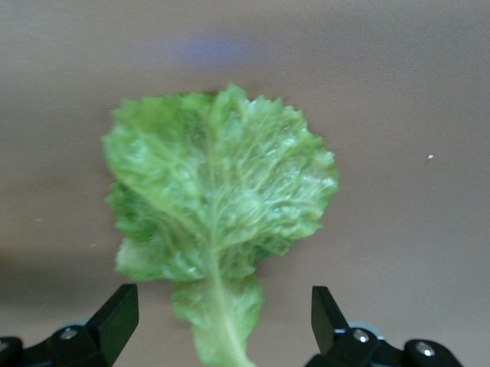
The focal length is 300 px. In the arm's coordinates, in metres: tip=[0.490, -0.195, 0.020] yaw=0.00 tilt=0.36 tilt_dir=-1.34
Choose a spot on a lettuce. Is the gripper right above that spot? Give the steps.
Lettuce: pixel (225, 177)
Spot straight below the gripper: (227, 292)
Offset right in the image ≈ 0.002 m
Offset up in the image ≈ 0.067 m
Image right, in the arm's axes = (cos(yaw), sin(yaw)) = (cos(0.00), sin(0.00)) = (1.000, 0.000)
Image up, in the arm's axes = (-sin(yaw), cos(yaw)) = (0.000, 1.000)
Move = offset right · image right + offset up · image up = 0.002 · (1.000, 0.000) + 0.067 · (0.000, 1.000) = (0.002, 0.067) m
New position = tip + move = (0.490, -0.195) + (0.002, 0.067) = (0.492, -0.128) m
Length of the move = √(0.002² + 0.067²) = 0.067 m
Lined up (within 0.02 m)? 0.067 ≥ 0.02, so no
